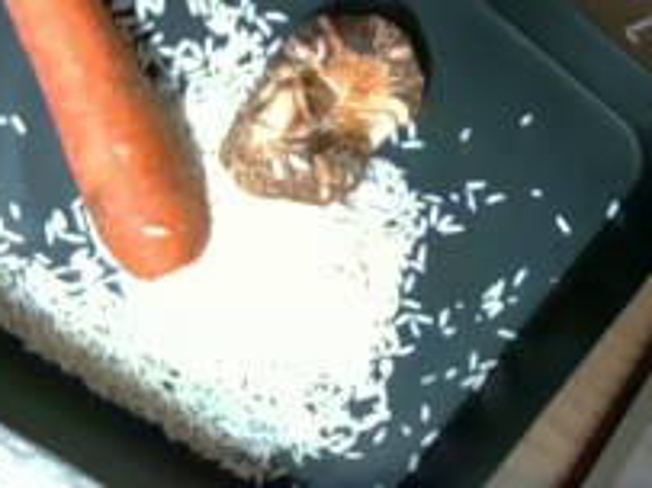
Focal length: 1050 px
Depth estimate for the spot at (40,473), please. I'd estimate 35.1 cm.
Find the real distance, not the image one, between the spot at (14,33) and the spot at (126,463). Roughly 12.9 cm.
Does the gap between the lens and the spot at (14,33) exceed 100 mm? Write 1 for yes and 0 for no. 1
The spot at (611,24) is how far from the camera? Depth: 32.7 cm.
